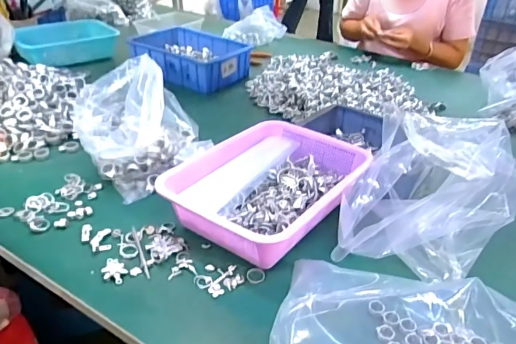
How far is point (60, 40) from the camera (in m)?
1.231
